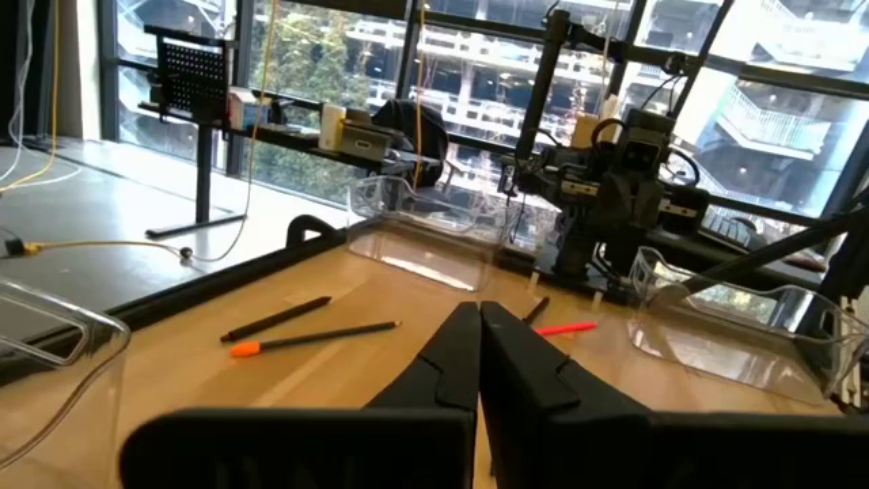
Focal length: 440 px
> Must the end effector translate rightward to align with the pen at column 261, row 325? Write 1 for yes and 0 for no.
0
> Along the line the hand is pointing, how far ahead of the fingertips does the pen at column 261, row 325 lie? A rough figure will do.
29 cm
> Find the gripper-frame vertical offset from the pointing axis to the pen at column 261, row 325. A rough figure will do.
down: 17 cm
